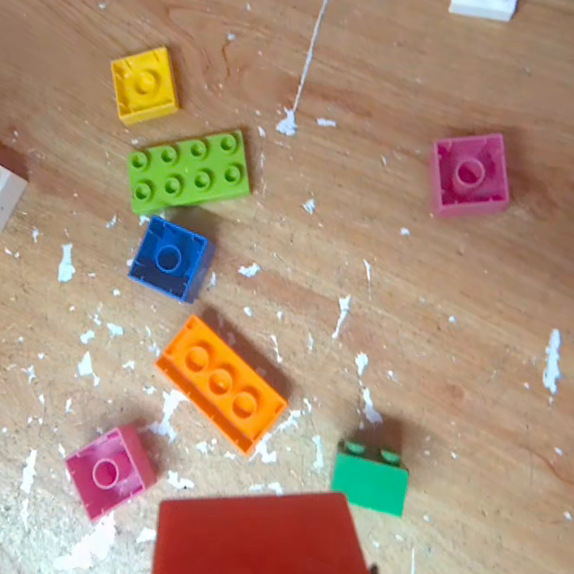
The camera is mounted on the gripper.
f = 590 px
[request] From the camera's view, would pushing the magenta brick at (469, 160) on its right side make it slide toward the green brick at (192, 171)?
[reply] yes
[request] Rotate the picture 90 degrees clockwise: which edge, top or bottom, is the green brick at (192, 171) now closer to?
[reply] top
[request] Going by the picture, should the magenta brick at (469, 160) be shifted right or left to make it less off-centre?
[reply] left
